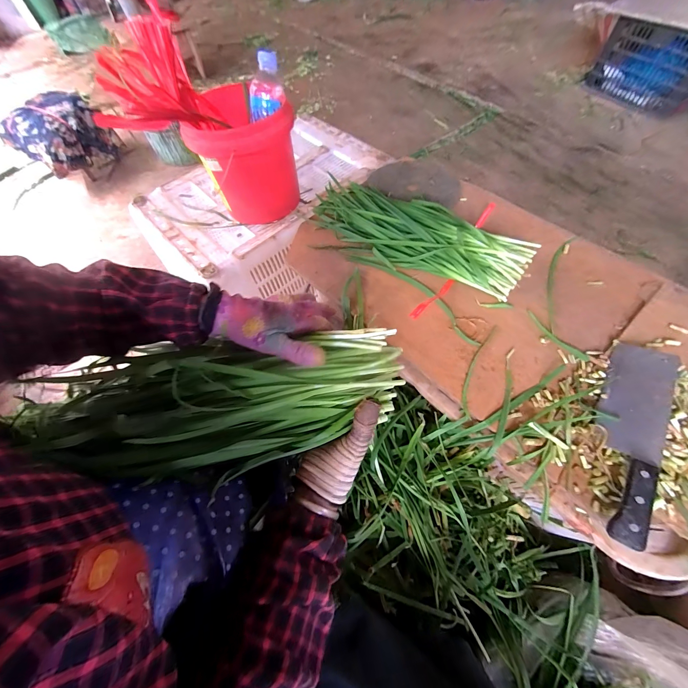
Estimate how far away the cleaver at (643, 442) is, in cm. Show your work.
Edge pixels: (650, 347), (614, 540)
Real span ~ 24.9 cm
Span in pixels = sqrt((650 - 614)**2 + (540 - 347)**2) = 196 px
Focal length ~ 300 px
Distance from the camera = focal length * real span / span in pixels = 300 * 24.9 / 196 = 38.1 cm
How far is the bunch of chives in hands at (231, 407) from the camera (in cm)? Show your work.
Edge pixels: (12, 426), (395, 397)
Real span ~ 40.1 cm
Span in pixels = sqrt((395 - 12)**2 + (426 - 397)**2) = 384 px
Distance from the camera = focal length * real span / span in pixels = 300 * 40.1 / 384 = 31.3 cm
